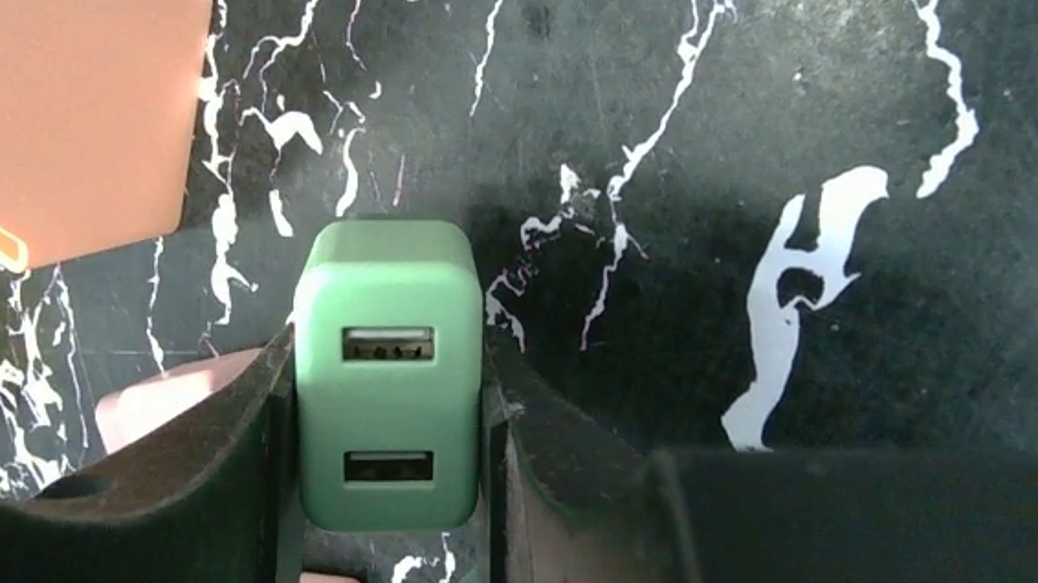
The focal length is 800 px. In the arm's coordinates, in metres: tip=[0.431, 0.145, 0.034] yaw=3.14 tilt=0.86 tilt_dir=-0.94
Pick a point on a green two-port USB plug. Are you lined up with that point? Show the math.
Green two-port USB plug: at (387, 369)
Where the gripper would land if lowered straight down: (448, 316)
Error right in the image ≈ 0.020 m, ignoring height (the point only appears left of the landing spot because of the viewpoint)
Error up in the image ≈ 0.008 m, ignoring height (the point only appears below the landing spot because of the viewpoint)
Image right, in the arm's axes = (cos(yaw), sin(yaw)) = (cos(3.14), sin(3.14)) = (-1.000, 0.002)
Image up, in the arm's axes = (-sin(yaw), cos(yaw)) = (-0.002, -1.000)
Move = error right * image right + error up * image up = 0.020 * (-1.000, 0.002) + 0.008 * (-0.002, -1.000) = (-0.020, -0.008) m
New position = tip + move = (0.431, 0.145) + (-0.020, -0.008) = (0.411, 0.137) m
Length of the move = sqrt((-0.020)^2 + (-0.008)^2) = 0.022 m
Lined up (within 0.02 m)? 0.022 >= 0.02, so no
